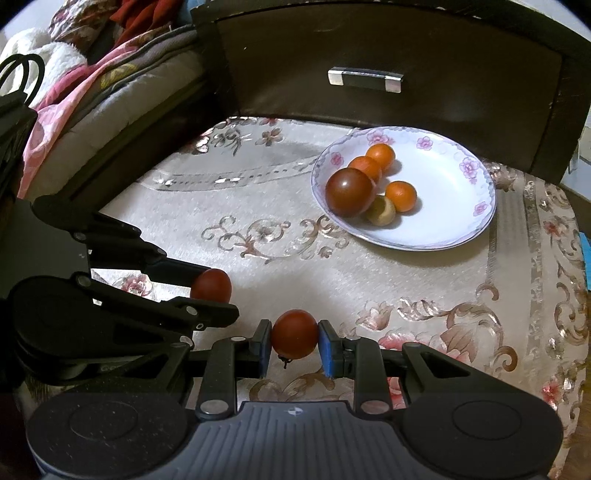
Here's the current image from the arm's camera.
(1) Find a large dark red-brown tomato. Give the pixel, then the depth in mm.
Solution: (349, 192), 199 millimeters
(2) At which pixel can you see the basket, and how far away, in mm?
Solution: I don't see any basket in this image.
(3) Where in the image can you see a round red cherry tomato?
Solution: (296, 339)
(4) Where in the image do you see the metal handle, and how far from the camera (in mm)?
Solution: (365, 79), 256 millimeters
